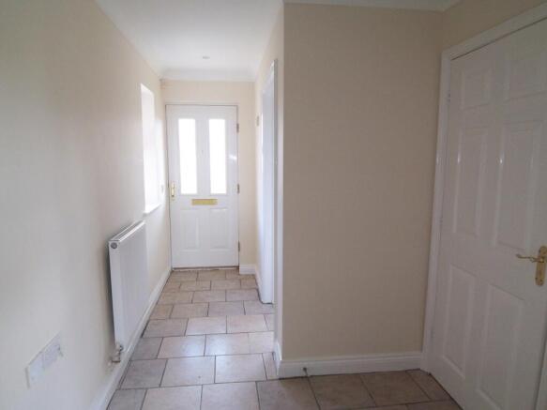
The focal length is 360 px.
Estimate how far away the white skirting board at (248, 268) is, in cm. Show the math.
Opposite edges: (238, 269), (255, 268)
True span ≈ 20.5 cm
Span in the image = √((255 − 238)² + (269 − 268)²) = 17 px
Distance = focal length × true span ÷ span in the image = 360 × 20.5 ÷ 17 = 434.1 cm
